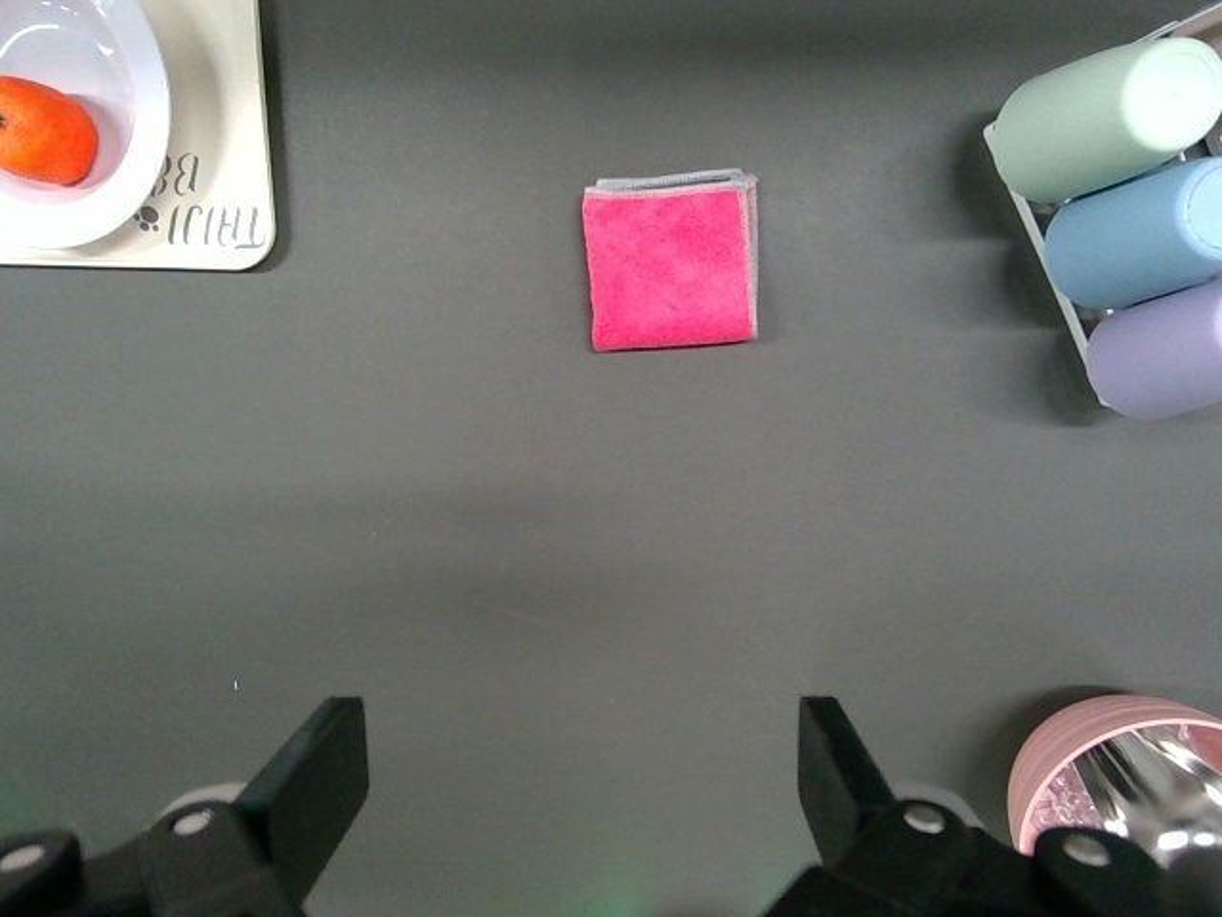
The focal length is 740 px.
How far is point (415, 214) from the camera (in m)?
0.555
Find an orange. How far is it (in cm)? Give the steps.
Pixel: (48, 134)
Endpoints: (48, 86), (48, 182)
Apparent size = 182 - 86 = 96 px
True size ≈ 6.5 cm
Depth = focal length × true size / apparent size = 740 × 6.5 / 96 = 50.1 cm
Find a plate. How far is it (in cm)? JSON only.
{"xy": [90, 48], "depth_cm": 55.0}
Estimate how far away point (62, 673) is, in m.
0.670
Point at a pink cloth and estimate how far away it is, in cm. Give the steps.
Pixel: (669, 249)
Endpoints: (588, 267), (755, 256)
Apparent size = √((755 - 588)² + (267 - 256)²) = 167 px
True size ≈ 12.0 cm
Depth = focal length × true size / apparent size = 740 × 12.0 / 167 = 53.2 cm
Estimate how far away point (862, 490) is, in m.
0.572
